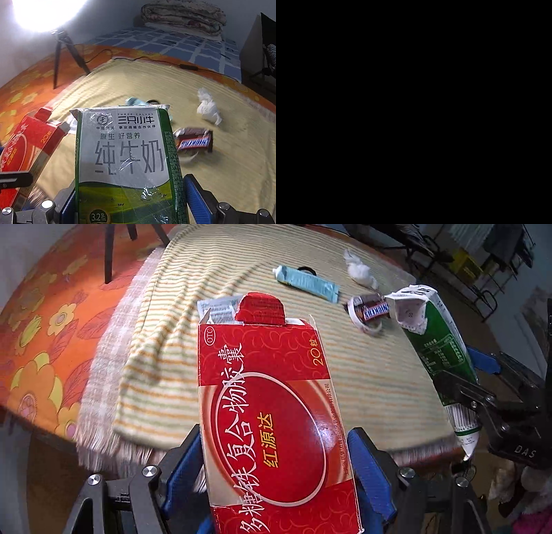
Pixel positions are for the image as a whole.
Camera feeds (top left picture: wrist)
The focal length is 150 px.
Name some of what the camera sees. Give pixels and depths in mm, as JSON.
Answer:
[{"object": "red box", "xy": [26, 149], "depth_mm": 151}]

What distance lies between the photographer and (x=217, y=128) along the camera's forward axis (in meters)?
0.300

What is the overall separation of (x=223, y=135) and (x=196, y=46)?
758mm

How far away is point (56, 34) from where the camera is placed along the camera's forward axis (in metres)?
0.373

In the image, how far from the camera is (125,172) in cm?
9.6

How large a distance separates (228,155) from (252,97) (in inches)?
13.33

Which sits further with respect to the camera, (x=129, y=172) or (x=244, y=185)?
(x=244, y=185)

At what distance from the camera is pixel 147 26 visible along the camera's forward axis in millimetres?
1222

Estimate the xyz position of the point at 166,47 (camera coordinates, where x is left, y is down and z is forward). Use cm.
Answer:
(-15.8, -36.9, 79.4)

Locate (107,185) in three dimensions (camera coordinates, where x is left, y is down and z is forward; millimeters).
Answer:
(19, 46, 88)

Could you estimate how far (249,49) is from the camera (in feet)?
4.090

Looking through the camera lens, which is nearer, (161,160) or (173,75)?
(161,160)

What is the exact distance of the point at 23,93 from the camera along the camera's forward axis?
459mm

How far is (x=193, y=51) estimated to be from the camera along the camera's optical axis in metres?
0.760

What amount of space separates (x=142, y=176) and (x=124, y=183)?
0.013 metres

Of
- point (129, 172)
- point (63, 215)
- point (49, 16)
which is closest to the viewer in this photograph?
point (63, 215)

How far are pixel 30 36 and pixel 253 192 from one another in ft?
3.540

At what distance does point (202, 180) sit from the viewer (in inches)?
8.55
